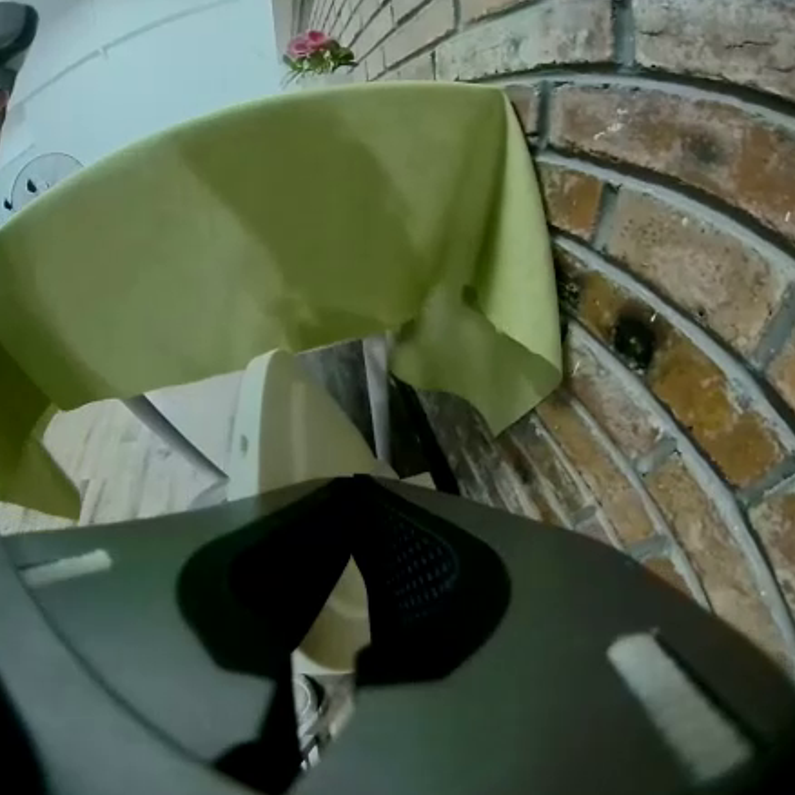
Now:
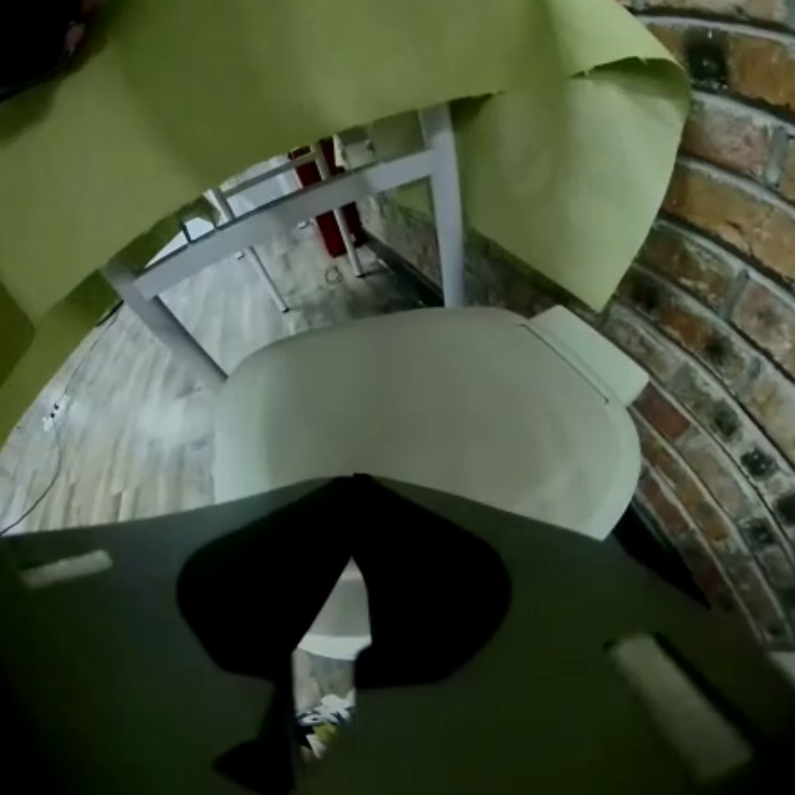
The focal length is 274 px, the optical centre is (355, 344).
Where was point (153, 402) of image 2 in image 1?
hidden
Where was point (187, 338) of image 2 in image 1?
[158, 418]
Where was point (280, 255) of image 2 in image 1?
hidden
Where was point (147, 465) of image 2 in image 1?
[116, 461]
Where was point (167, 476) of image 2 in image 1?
[132, 476]
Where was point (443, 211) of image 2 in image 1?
[369, 362]
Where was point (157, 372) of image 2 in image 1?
hidden
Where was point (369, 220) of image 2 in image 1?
hidden
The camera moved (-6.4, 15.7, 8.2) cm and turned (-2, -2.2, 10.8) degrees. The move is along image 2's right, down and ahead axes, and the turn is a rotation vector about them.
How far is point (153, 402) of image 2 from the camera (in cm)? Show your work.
In image 1: hidden, so can't triangulate
Depth ≈ 99.4 cm
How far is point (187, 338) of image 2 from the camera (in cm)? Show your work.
In image 1: (158, 418)
Lens distortion: too large to triangulate
Depth ≈ 28.6 cm
